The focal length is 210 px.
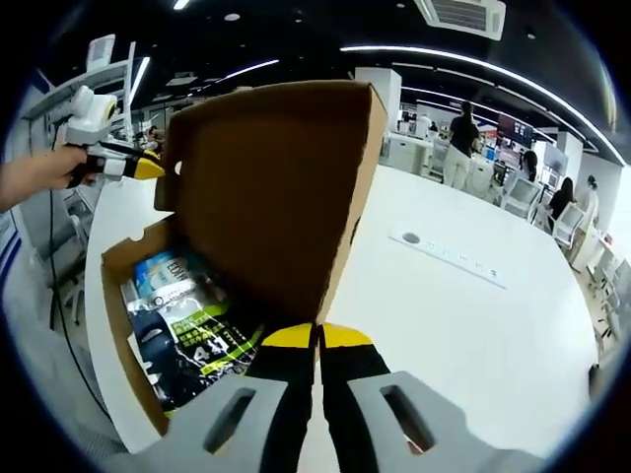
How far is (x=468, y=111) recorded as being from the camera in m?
1.66

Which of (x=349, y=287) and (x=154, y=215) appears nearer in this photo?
(x=349, y=287)

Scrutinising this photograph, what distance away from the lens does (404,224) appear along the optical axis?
470mm

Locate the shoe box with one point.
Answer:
(120, 335)

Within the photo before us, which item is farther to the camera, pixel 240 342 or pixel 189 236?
pixel 189 236

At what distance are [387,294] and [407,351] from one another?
0.10 m

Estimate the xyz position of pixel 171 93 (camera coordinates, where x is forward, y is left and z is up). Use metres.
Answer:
(4.105, 4.491, 4.319)

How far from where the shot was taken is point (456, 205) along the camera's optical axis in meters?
0.61

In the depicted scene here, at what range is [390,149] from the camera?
109.24 inches

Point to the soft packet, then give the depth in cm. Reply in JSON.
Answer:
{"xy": [192, 340], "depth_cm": 14.2}

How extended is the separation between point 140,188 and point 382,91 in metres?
5.55

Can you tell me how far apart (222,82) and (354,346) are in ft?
24.87

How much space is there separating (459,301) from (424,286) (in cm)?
7.1

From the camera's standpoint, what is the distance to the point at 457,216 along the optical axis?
533 mm

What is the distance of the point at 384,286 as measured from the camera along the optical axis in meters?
0.30

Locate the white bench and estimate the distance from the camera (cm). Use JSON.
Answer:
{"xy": [463, 325], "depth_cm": 22.8}

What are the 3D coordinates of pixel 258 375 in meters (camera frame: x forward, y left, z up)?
(0.060, 0.021, -0.052)

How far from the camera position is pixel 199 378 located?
0.367 ft

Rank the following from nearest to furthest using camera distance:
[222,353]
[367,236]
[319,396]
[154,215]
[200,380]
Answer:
[200,380]
[222,353]
[319,396]
[367,236]
[154,215]

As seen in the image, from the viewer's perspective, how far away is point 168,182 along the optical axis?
254mm
